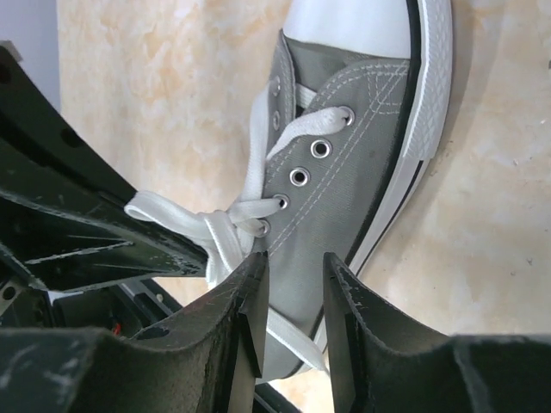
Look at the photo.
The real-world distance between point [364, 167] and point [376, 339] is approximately 4.1in.
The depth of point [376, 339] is 2.5in.
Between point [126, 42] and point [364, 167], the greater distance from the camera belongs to point [126, 42].
